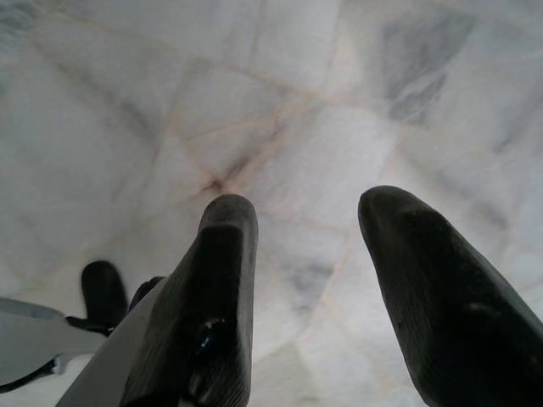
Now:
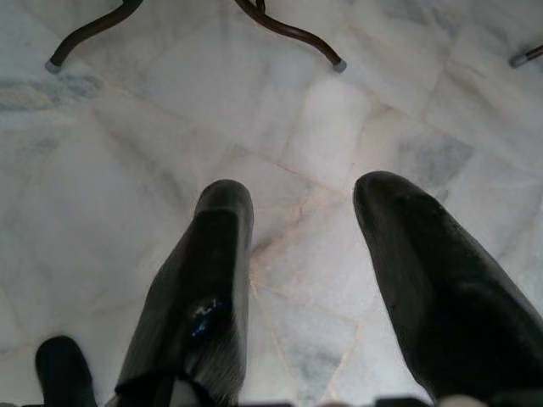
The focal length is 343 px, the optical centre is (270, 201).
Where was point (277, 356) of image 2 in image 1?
[269, 272]
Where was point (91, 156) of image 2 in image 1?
[44, 96]
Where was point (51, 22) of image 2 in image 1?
out of view
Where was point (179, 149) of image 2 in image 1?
[135, 73]
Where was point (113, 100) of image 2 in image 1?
[52, 28]
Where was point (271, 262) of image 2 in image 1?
[251, 181]
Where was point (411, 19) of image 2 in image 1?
out of view
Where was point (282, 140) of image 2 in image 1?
[247, 44]
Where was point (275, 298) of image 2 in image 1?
[259, 216]
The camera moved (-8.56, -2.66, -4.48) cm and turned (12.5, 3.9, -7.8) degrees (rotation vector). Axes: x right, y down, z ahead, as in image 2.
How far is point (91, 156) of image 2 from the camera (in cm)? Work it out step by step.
Match in image 1: (44, 96)
Lens distortion: small
Corrected for the turn = (44, 96) rotated by (-12.5, -3.9, 7.8) degrees = (33, 140)
Shift in x = 33 − 91 = -58 px
Pixels from centre = 33 − 270 = -237 px
Depth = (focal length × move right − pixels from centre × move ahead) ÷ shift = (343 × (-8.56) − (-237) × (-4.48)) ÷ (-58) = (-2936.08 − 1061.76) ÷ (-58) = -3997.84 ÷ (-58) = 68.9 cm
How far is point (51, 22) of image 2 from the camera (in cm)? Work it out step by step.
Match in image 1: out of view, so can't triangulate
Depth ≈ 77.4 cm
